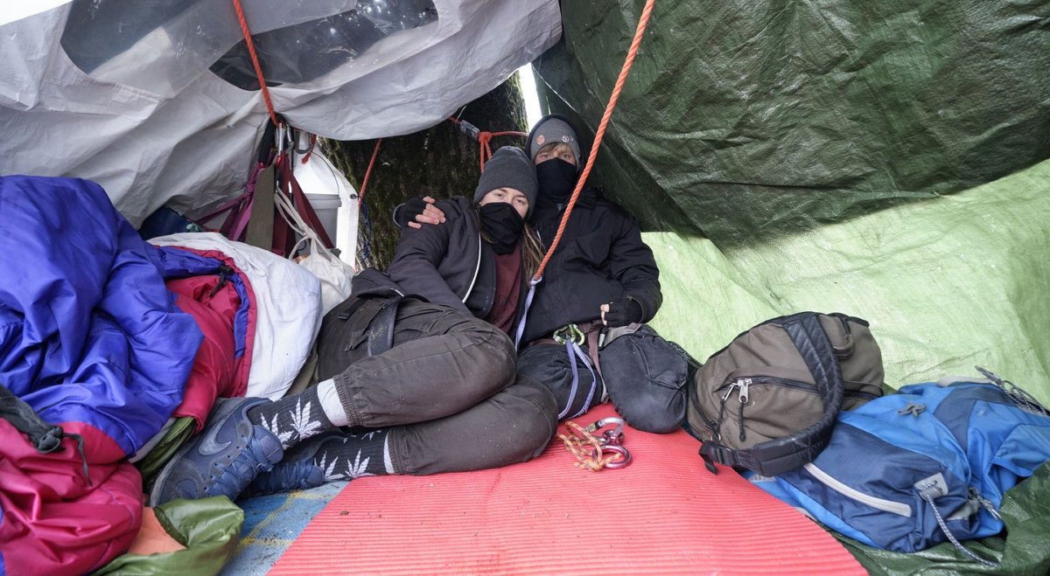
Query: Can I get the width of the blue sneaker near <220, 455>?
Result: 9.2 centimeters
